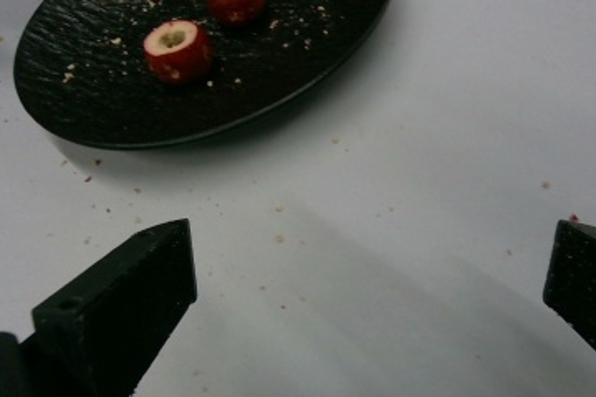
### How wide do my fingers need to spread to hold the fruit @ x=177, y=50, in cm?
Probably around 3.0 cm.

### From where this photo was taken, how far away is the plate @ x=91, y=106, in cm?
Its depth is about 17.2 cm.

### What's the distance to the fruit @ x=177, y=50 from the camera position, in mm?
I'd estimate 161 mm.

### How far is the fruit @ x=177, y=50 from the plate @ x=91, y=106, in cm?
Looks like 5.3 cm.

